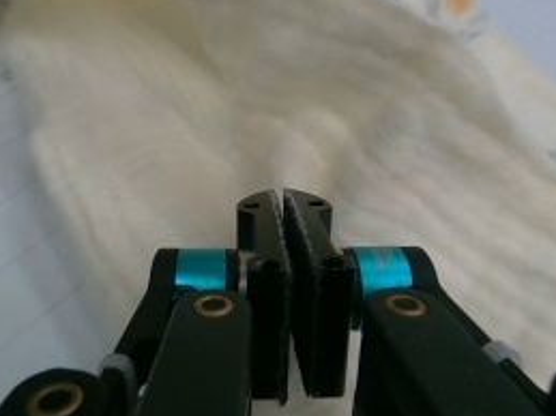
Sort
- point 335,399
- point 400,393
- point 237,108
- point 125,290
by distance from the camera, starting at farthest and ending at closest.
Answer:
point 237,108 → point 125,290 → point 335,399 → point 400,393

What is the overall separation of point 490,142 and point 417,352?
12.0 cm

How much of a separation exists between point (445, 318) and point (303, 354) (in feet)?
0.093

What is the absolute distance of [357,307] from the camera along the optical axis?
0.084 meters

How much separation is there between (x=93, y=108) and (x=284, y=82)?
0.068 metres

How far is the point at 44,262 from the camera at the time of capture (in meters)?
0.127

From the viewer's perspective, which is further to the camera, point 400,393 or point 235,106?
point 235,106

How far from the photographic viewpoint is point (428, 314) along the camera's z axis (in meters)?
0.073

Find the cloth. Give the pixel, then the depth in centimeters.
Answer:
[228,95], 16.4 centimeters

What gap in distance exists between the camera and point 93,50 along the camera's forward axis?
167 millimetres

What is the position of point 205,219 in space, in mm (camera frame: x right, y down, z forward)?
(-22, 4, 139)

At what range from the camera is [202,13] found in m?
0.175

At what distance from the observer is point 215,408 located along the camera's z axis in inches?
2.09

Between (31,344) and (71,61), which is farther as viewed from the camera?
(71,61)

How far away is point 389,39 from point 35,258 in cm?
14.1

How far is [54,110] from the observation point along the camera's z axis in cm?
15.3

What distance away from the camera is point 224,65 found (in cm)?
16.9

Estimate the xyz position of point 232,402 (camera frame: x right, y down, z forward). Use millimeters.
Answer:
(-5, 23, 54)
